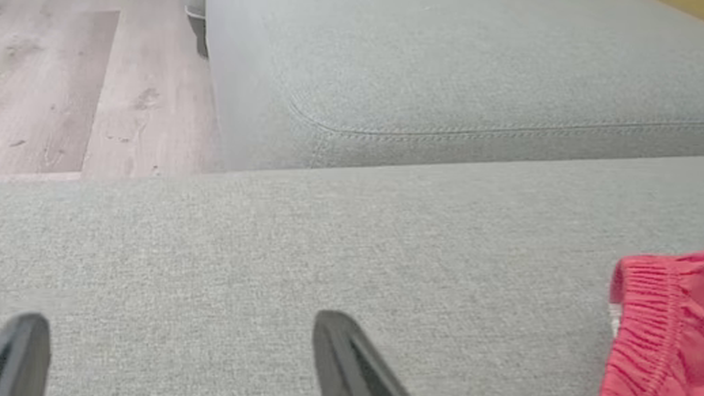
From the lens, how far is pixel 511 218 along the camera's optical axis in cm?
38.6

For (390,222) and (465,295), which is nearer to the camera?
(465,295)

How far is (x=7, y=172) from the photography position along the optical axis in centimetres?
116.5

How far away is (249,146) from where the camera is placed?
2.482ft

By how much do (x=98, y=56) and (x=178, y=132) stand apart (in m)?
0.605

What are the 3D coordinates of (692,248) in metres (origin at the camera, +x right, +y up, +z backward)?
(0.161, -0.026, -0.366)

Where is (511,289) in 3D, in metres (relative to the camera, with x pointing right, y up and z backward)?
(0.070, -0.042, -0.321)

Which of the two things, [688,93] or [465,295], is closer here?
[465,295]

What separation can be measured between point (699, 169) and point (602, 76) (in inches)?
9.11

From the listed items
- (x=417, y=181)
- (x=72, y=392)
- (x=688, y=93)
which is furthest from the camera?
(x=688, y=93)

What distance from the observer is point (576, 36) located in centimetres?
76.5

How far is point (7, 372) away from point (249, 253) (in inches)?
10.14

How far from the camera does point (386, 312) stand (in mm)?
297

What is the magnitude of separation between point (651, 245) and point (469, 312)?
11.6cm

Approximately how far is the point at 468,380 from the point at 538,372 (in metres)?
0.028

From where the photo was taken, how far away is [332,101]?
64.4 centimetres

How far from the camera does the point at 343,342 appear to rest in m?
0.100

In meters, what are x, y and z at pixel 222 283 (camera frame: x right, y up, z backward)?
(-0.060, -0.040, -0.307)

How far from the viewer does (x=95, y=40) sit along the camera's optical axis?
192.4 cm

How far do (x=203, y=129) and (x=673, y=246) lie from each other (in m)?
1.152

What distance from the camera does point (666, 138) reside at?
666mm

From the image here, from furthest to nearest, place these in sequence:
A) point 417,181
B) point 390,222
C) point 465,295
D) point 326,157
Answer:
point 326,157
point 417,181
point 390,222
point 465,295
